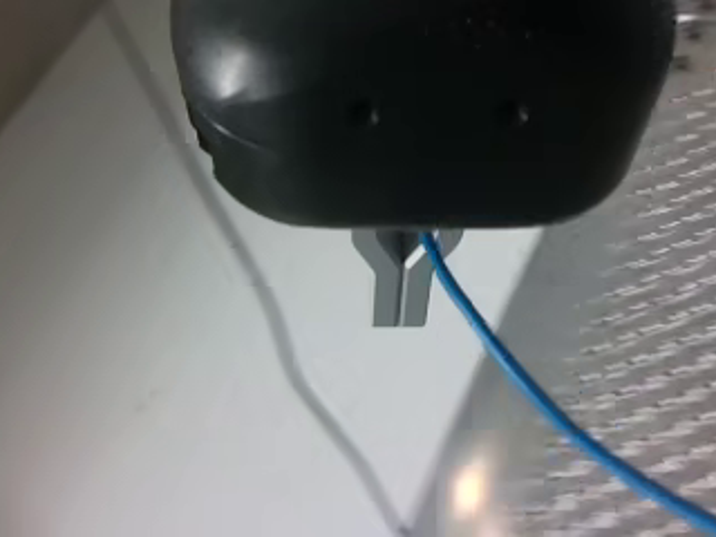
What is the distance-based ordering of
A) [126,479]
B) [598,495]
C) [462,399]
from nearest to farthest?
[598,495] < [462,399] < [126,479]

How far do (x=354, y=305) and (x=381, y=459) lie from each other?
0.115m

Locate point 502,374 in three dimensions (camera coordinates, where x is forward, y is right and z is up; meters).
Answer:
(0.403, 0.085, -0.063)

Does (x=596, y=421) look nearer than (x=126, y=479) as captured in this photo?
Yes

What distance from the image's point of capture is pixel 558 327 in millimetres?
405

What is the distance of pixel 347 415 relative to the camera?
43.2 cm

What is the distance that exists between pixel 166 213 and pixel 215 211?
56 mm

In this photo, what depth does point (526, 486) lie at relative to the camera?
0.363 metres

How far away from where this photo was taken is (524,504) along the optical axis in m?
0.358

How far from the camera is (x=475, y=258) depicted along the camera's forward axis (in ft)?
1.518

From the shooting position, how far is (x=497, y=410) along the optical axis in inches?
15.40

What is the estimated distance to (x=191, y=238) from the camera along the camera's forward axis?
0.584m

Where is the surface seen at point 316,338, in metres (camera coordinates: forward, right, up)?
(0.475, -0.029, -0.050)

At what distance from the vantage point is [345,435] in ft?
1.393

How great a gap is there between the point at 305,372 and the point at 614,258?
21.1cm

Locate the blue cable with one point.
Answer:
(522, 372)

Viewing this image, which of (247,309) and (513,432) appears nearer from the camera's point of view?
(513,432)

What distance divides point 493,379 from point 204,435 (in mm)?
204
